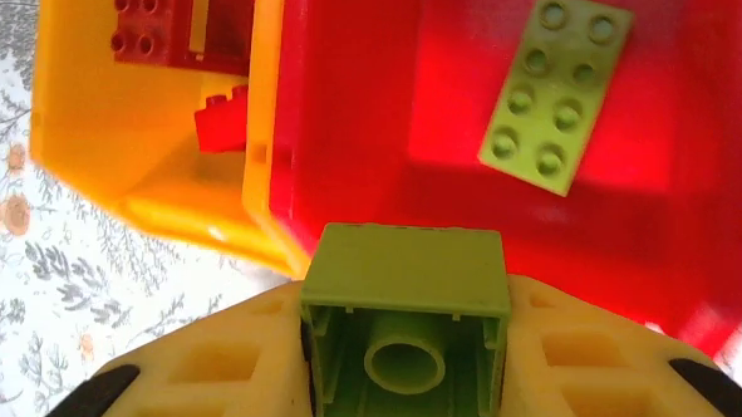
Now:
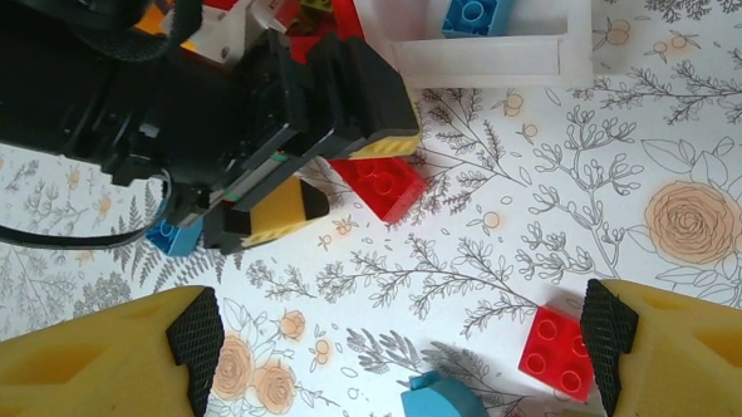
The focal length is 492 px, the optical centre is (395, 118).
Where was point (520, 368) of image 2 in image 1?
out of view
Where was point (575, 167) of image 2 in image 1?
out of view
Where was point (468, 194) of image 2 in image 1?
out of view
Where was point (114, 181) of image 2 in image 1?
moved
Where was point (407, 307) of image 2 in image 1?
out of view
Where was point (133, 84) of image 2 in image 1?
moved
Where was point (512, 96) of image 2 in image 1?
out of view
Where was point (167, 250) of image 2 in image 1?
out of view
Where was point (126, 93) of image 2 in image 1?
moved
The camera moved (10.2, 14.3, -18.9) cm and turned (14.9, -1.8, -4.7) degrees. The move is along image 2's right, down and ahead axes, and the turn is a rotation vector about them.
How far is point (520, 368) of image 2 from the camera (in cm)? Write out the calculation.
Match in image 1: out of view, so can't triangulate
Estimated depth ~ 23.1 cm
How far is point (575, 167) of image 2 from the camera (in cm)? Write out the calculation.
Match in image 1: out of view, so can't triangulate
Estimated depth ~ 26.2 cm
